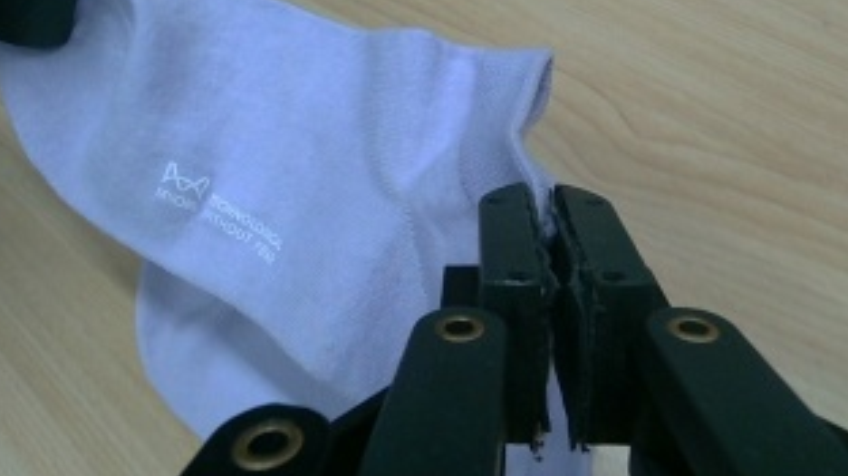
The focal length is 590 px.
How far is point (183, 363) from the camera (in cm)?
18.6
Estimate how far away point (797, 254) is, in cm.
19.3
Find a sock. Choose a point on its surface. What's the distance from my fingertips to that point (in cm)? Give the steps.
Where the fingertips would meet: pixel (535, 229), depth ≈ 11.2 cm
Sock: pixel (278, 145), depth ≈ 14.8 cm
Forward = object depth - fingertip depth = 14.8 - 11.2 = 3.6 cm
Right of the fingertips ≈ -6.1 cm
Down from the fingertips ≈ -1.9 cm
Distance = √(forward² + right² + down²) = √(3.6² + (-6.1)² + (-1.9)²) = 7.3 cm
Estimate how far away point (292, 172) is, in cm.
14.1
